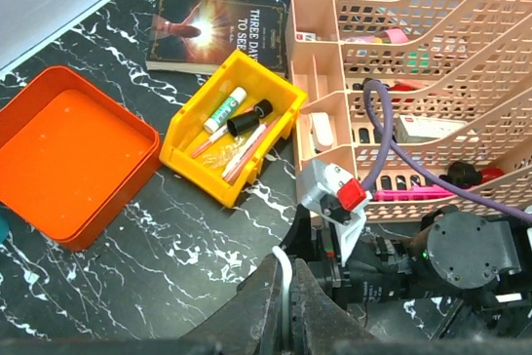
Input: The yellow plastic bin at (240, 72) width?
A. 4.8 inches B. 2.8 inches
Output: A
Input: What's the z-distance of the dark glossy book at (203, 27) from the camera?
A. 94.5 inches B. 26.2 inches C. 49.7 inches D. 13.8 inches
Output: B
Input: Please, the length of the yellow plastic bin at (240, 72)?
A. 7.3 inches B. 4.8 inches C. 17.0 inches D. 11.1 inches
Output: A
